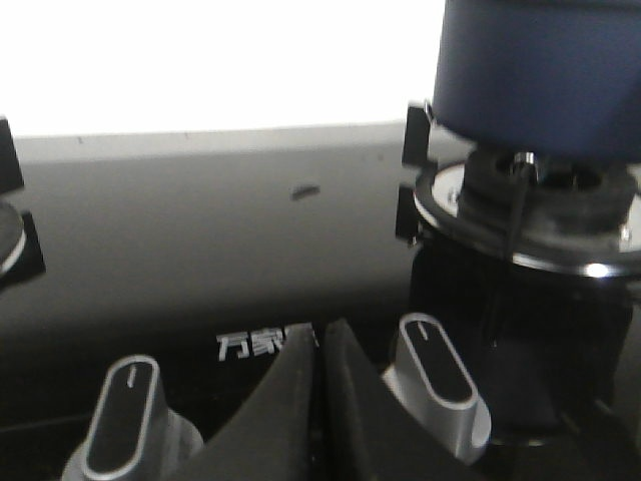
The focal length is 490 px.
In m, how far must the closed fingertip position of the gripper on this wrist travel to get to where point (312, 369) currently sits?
0.03

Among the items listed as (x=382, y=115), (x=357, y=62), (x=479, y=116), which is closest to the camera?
(x=479, y=116)

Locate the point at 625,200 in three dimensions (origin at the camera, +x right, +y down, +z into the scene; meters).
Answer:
(0.189, -0.012, 0.310)

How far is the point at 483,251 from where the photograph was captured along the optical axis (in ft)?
1.02

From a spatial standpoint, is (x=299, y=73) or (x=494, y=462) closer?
(x=494, y=462)

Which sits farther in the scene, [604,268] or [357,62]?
[357,62]

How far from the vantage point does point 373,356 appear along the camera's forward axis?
0.23 meters

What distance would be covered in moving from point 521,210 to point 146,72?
380 mm

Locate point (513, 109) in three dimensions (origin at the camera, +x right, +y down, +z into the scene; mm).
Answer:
(104, -60, 268)

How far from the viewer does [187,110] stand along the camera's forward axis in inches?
20.52

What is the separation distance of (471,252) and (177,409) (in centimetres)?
19.9

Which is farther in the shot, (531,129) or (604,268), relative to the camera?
(604,268)

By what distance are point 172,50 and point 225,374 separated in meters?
0.38

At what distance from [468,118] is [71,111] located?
39.0 centimetres

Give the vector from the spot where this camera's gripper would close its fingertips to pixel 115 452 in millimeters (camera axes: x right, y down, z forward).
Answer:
(-54, 28, 15)

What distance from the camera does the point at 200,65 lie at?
0.51 m

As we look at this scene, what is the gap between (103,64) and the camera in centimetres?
47.9

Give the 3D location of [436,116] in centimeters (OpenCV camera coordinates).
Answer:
(7.6, -6.9, 32.7)

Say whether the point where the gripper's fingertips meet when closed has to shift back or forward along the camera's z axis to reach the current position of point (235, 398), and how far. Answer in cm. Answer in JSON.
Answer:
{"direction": "forward", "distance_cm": 8.8}

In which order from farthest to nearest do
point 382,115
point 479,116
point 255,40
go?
point 382,115 → point 255,40 → point 479,116

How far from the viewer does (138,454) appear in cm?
13.1

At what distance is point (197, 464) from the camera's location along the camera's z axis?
0.06 meters

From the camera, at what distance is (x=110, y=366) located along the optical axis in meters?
0.22

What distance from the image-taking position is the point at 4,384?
0.685 feet

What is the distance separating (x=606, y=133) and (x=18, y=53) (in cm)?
48.0

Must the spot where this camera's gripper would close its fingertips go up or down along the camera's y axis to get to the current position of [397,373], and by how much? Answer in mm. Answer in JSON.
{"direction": "down", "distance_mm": 23}

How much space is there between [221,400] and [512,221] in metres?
0.20
